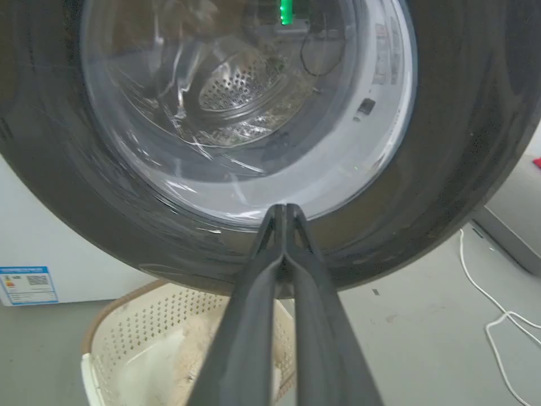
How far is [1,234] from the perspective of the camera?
15.47 inches

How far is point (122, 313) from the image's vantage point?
1.429 feet

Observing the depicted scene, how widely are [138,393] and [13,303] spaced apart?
270mm

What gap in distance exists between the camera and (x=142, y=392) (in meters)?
0.474

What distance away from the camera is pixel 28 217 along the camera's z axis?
0.383 m

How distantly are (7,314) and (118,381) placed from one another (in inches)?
9.50

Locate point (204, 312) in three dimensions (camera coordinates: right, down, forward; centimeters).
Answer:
(-12.8, 21.5, 55.6)

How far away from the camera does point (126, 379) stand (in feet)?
1.573

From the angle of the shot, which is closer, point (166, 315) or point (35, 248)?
point (35, 248)

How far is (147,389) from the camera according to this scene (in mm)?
480

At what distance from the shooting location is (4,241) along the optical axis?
0.402 meters

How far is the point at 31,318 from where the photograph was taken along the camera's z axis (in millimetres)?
512

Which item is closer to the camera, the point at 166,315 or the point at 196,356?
the point at 196,356

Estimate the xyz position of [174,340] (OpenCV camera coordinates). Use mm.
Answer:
(-184, 265, 550)

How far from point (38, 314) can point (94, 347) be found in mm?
231

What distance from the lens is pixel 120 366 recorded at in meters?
0.480

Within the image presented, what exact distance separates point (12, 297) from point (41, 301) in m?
0.043

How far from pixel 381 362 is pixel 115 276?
1.918 ft

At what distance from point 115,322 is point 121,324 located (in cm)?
1.7

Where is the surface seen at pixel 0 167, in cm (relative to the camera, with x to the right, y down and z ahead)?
(-31.3, -4.1, 32.7)
